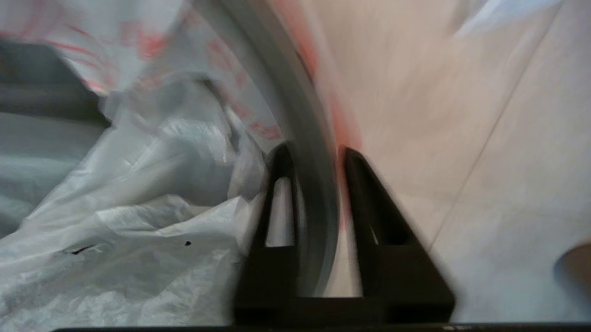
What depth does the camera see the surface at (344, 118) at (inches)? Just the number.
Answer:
15.0
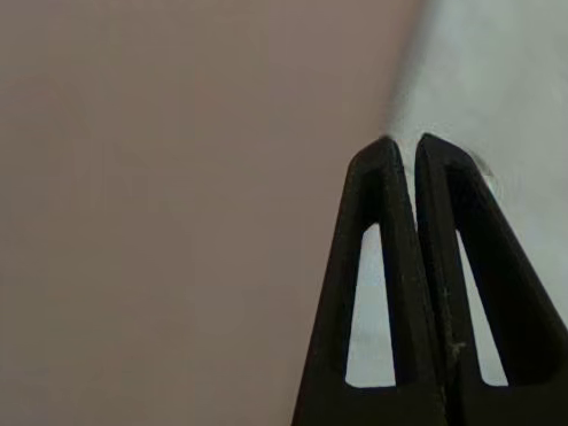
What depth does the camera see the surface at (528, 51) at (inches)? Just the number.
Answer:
29.7
